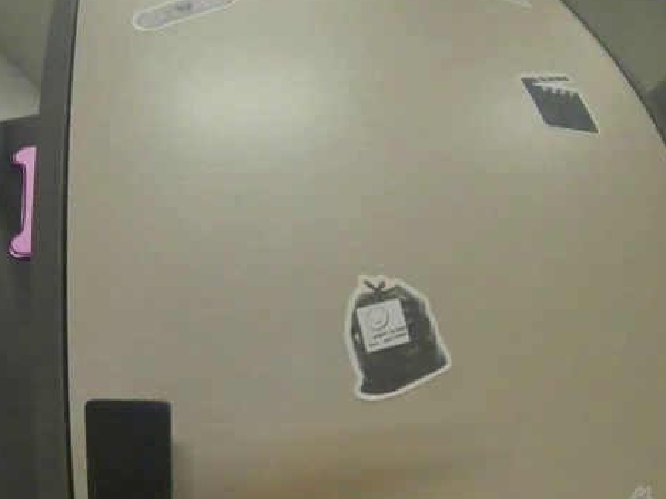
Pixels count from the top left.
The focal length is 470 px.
Input: How far away does the point at <10, 157> sit from the point where this was shot? (Unit: millimetres) Use a full sentence.
Output: Judging by eye, the point at <10, 157> is 1046 millimetres from the camera.
Input: Which is more close to camera, the point at <17, 341> or the point at <37, 9>? Use a full sentence.
Output: Of the point at <17, 341> and the point at <37, 9>, nearest the camera position is the point at <17, 341>.
Input: Compute the depth of the point at <6, 359> in camera coordinates. (Unit: millimetres) Use a full sentence.
Output: Judging by eye, the point at <6, 359> is 774 millimetres from the camera.
Input: I'd like to know the distance between the point at <10, 157> and the point at <17, 341>. (Unit: millimetres) Use a full sentence.
Output: The estimated distance from the point at <17, 341> to the point at <10, 157> is 626 millimetres.
